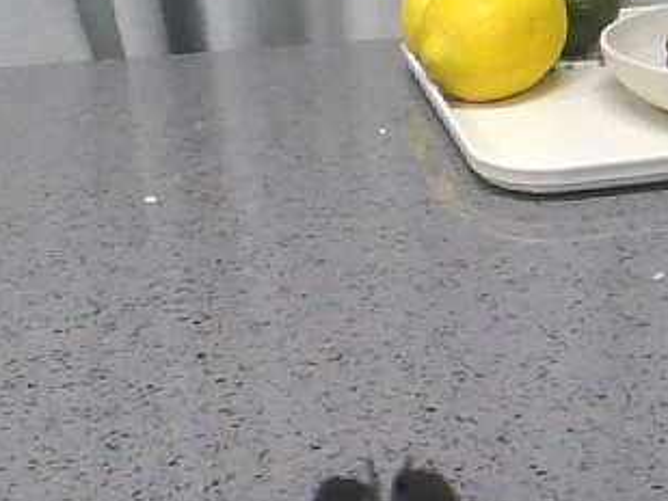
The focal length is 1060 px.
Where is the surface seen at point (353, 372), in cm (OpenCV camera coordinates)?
(0.6, 3.5, 30.0)

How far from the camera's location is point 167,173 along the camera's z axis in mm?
480

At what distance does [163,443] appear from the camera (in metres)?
0.28

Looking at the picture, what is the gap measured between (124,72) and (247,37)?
0.289 ft

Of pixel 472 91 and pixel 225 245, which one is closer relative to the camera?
pixel 225 245

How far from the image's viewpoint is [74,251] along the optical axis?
15.92 inches

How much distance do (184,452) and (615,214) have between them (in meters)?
0.20

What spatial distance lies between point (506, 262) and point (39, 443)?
165mm

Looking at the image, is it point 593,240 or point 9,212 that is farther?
point 9,212

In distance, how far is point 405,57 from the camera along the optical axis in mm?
602

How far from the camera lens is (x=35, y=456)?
0.28 meters

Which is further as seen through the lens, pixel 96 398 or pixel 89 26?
pixel 89 26

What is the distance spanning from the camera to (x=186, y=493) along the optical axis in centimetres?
25.5

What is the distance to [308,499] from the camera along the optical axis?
0.25m

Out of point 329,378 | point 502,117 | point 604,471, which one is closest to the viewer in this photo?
point 604,471

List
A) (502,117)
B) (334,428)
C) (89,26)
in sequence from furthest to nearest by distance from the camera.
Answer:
(89,26)
(502,117)
(334,428)

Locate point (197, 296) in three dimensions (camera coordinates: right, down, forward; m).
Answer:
(-0.046, 0.016, 0.358)

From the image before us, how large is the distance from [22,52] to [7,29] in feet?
0.05

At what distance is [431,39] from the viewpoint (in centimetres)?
52.2

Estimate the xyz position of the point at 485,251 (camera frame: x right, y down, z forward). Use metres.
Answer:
(0.053, 0.000, 0.370)

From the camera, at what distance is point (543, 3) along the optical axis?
52.0 cm

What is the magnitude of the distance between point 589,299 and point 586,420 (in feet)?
0.23

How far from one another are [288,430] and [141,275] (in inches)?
4.89
